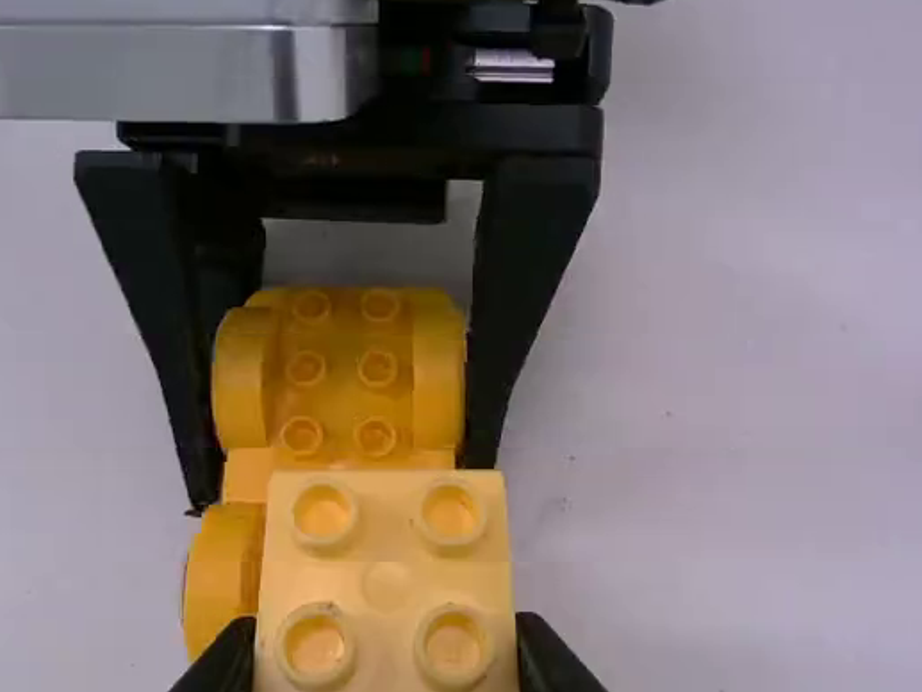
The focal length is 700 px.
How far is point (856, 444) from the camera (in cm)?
17.6
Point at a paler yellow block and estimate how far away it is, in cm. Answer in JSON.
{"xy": [384, 685], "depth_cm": 8.3}
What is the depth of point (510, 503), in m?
0.17
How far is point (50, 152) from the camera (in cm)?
22.8
